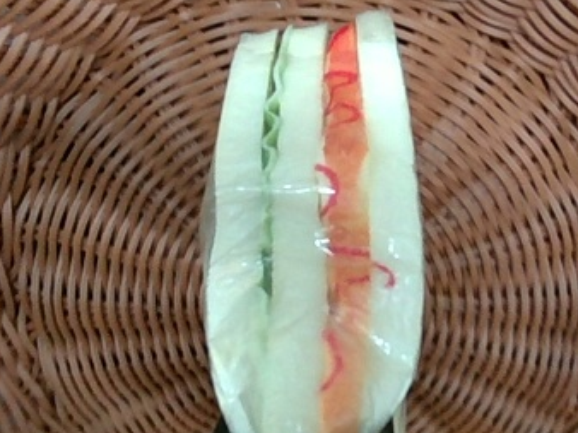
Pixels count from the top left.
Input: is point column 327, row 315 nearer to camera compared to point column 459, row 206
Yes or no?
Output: yes
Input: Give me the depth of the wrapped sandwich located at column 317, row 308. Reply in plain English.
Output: Measured from the camera, the wrapped sandwich located at column 317, row 308 is 137mm away.
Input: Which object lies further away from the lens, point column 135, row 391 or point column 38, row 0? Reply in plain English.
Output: Between point column 135, row 391 and point column 38, row 0, the greater distance from the camera belongs to point column 135, row 391.
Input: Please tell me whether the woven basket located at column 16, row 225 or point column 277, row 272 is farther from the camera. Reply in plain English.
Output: When the woven basket located at column 16, row 225 and point column 277, row 272 are compared by camera distance, the farther is the woven basket located at column 16, row 225.
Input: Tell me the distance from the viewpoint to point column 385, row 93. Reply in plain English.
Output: From where the picture was taken, point column 385, row 93 is about 155mm away.
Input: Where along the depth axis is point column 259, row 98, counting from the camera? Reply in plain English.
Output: The distance between the lens and point column 259, row 98 is 159mm.
